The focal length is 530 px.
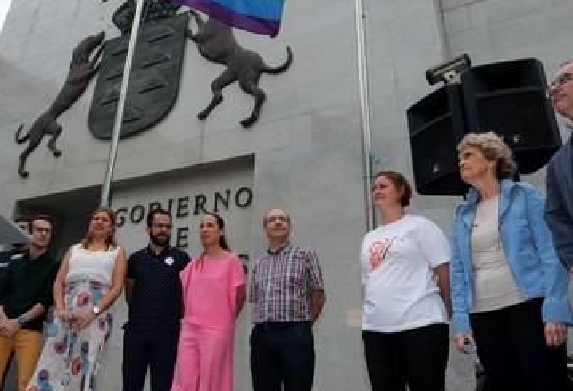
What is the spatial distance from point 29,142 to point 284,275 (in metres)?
7.01

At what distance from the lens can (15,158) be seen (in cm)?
875

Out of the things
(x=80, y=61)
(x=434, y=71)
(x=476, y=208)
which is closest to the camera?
(x=476, y=208)

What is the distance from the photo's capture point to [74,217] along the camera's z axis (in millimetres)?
8515

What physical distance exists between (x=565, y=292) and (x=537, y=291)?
11cm

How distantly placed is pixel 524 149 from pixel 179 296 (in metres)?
2.29

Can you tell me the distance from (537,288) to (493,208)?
0.42m

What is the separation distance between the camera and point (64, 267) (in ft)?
11.4

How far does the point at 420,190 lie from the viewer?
10.8 ft

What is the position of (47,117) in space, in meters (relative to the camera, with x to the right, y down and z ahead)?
(-4.02, -1.31, 8.54)

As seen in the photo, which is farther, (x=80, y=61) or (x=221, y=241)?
(x=80, y=61)

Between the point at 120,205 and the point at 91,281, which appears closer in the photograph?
the point at 91,281

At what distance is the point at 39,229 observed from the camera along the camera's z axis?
3.72m

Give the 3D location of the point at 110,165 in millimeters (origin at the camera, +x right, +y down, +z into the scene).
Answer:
(-1645, -287, 4837)

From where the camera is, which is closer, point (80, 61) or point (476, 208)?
point (476, 208)

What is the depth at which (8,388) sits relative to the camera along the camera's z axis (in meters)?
7.44

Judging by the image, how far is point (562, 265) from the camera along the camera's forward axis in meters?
2.21

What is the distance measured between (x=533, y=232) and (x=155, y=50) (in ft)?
22.9

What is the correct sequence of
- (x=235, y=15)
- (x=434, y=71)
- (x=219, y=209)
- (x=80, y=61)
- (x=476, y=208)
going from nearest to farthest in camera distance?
1. (x=476, y=208)
2. (x=434, y=71)
3. (x=235, y=15)
4. (x=219, y=209)
5. (x=80, y=61)

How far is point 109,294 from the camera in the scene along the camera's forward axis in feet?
11.0

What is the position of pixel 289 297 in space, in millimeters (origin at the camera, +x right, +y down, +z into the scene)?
(11, 580, 3124)

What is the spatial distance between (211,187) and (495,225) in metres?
4.90

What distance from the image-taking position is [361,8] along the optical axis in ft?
15.7
